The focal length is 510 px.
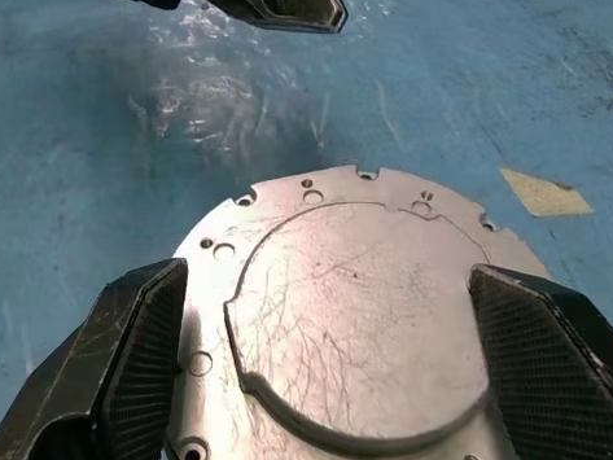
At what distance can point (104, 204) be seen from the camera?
0.195 m

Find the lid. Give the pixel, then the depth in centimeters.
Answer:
(346,341), 9.7 centimeters

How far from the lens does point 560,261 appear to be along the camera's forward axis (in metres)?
0.179

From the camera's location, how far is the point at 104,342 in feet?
0.229

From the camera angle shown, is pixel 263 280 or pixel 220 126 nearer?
pixel 263 280

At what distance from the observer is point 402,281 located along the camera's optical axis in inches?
4.20

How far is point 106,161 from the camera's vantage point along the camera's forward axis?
211 mm

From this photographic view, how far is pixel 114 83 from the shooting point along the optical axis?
0.245 m

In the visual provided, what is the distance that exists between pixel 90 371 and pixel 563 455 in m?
0.067

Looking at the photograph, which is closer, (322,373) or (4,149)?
(322,373)

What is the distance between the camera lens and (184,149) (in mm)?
214

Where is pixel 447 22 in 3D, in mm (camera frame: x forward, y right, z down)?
(284, 77, -114)

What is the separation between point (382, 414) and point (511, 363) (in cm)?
2.4

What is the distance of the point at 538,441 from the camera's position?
0.082m

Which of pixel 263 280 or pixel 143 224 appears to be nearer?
pixel 263 280

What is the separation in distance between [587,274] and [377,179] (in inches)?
3.74

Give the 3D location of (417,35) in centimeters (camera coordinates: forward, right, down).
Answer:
(27.3, 5.9, -10.3)

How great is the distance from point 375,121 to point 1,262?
0.160 m
